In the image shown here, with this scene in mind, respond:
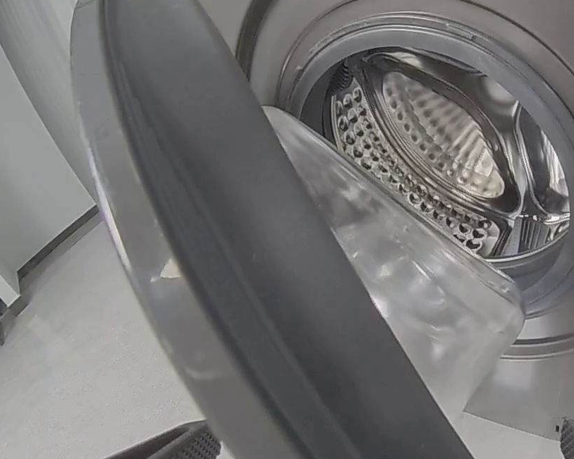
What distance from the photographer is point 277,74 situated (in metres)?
0.358

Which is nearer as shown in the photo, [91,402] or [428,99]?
[428,99]

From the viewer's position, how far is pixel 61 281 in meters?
2.505

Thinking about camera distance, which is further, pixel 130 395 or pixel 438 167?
pixel 130 395

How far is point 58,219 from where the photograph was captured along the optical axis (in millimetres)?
3395

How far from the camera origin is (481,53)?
0.203 metres

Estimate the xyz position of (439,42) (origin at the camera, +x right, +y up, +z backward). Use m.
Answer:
(0.098, 0.129, -0.219)

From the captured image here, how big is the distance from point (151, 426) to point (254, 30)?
1.006 m

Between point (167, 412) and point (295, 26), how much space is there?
3.295 ft

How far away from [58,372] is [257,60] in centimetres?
166.3

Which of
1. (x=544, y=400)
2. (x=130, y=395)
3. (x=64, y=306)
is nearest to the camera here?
(x=544, y=400)

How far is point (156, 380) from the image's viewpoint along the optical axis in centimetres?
110.0

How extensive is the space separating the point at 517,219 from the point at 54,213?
12.688 ft

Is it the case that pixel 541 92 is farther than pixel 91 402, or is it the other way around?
pixel 91 402

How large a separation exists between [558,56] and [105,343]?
1673mm

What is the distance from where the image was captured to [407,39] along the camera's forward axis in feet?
0.769

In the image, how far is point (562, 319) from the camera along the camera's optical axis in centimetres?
28.3

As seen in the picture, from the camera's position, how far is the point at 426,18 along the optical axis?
0.214 m

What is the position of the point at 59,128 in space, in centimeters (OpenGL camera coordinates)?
(-202.4, 86.7, -305.2)

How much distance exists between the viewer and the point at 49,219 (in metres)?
3.343

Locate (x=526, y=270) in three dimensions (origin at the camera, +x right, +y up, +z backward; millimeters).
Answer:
(253, -44, -336)

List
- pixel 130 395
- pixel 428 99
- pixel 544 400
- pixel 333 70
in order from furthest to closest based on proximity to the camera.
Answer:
1. pixel 130 395
2. pixel 428 99
3. pixel 544 400
4. pixel 333 70

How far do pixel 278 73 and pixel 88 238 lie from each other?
3247 mm
